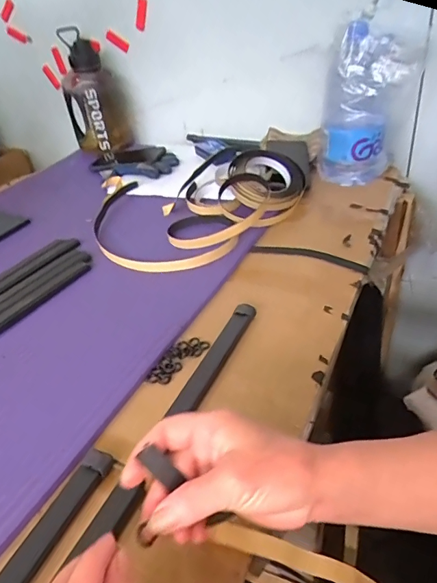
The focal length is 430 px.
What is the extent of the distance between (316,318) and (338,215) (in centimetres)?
26.6

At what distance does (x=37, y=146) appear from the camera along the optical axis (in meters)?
1.400

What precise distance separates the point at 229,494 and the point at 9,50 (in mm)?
1343

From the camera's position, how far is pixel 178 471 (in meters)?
0.274

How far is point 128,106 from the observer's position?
1.046 metres

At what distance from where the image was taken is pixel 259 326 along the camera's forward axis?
48.7cm

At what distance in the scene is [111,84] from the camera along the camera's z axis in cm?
100.7

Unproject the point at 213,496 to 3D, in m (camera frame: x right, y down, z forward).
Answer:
(-0.003, 0.116, 0.244)

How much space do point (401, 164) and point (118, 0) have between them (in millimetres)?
771

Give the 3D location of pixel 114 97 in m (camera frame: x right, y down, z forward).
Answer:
(-0.249, -0.463, 1.027)

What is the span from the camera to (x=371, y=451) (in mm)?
285

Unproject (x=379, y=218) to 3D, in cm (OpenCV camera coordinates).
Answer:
(25.2, -11.4, 67.5)

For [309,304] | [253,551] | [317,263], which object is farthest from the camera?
[317,263]

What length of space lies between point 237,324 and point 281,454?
0.231 metres

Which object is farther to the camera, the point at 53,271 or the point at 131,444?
the point at 53,271

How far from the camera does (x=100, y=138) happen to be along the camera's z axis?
3.332 ft

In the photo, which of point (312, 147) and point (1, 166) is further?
point (1, 166)

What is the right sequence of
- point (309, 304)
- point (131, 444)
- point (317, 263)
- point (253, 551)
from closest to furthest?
1. point (253, 551)
2. point (131, 444)
3. point (309, 304)
4. point (317, 263)

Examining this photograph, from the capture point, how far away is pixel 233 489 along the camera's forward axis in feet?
0.798

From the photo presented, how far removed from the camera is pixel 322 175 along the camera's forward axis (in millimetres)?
799

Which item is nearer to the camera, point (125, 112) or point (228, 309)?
point (228, 309)

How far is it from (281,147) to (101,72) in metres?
0.476

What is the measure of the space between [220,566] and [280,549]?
45mm
